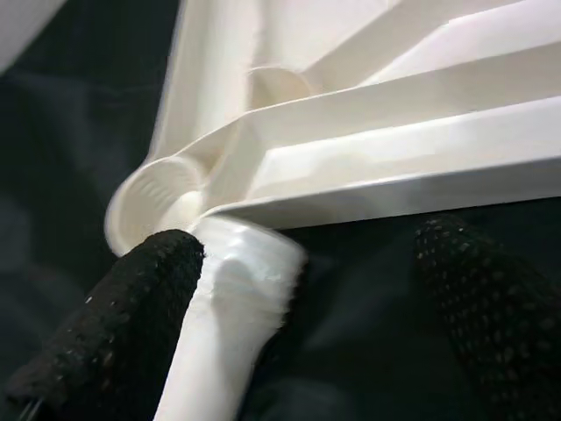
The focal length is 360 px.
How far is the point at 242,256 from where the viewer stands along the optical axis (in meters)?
0.136

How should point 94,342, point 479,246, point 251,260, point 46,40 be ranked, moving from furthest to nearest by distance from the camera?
point 46,40 → point 251,260 → point 479,246 → point 94,342

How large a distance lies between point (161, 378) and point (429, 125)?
140 mm

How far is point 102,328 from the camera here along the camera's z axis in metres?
0.057

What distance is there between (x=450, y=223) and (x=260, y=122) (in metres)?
0.114

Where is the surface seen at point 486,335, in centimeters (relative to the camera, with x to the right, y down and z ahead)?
(4.0, 2.5, 7.0)

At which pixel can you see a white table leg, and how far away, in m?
[232, 324], 0.134 m

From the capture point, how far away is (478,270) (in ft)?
0.239

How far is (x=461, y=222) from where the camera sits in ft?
0.297

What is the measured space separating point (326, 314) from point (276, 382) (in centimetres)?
3.4

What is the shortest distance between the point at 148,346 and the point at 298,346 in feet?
0.295

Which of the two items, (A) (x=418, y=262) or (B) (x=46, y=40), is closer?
(A) (x=418, y=262)

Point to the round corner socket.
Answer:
(158,197)

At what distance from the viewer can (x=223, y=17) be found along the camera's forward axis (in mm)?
273

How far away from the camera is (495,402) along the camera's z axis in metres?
0.067

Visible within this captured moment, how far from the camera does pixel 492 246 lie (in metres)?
0.077

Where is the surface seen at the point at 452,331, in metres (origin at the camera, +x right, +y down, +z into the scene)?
(0.039, 0.028, 0.081)

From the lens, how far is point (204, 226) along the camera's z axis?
149mm

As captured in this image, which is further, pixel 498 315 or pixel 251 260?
pixel 251 260
